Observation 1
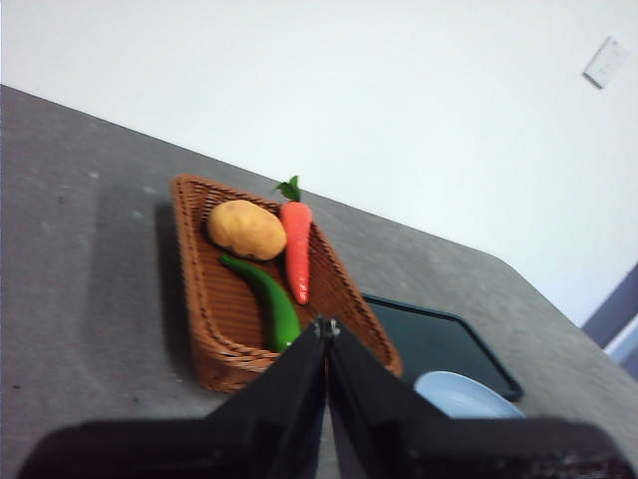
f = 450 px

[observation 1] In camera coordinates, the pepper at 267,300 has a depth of 441 mm.
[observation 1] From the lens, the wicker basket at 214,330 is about 316 mm away.
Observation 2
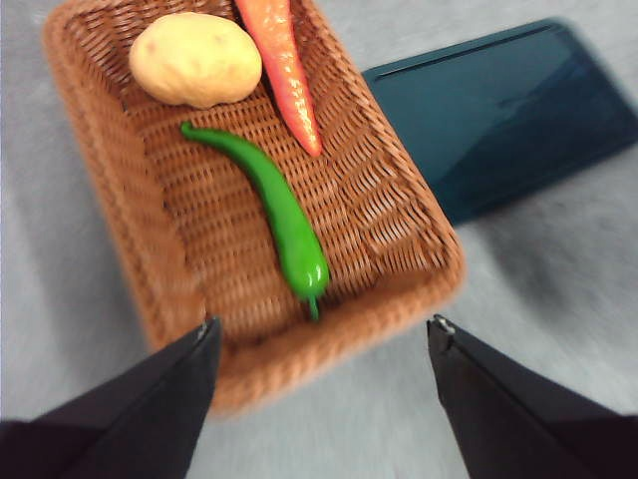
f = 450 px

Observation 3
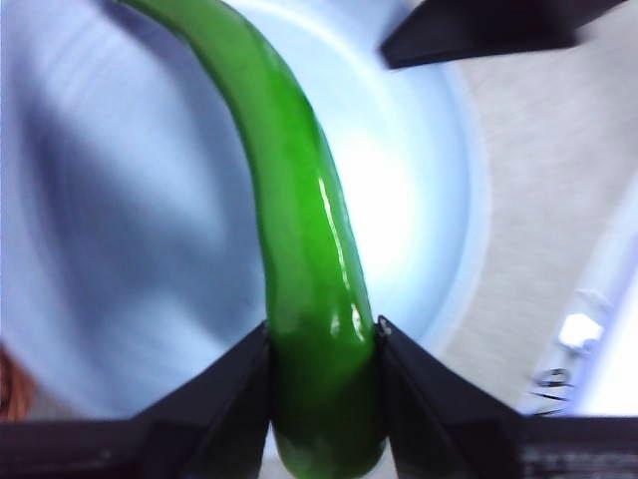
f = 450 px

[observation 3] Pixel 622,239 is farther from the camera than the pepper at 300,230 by 235 mm.
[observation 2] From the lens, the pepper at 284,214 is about 307 mm away.
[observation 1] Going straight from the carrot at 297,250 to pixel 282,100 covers 360 mm.
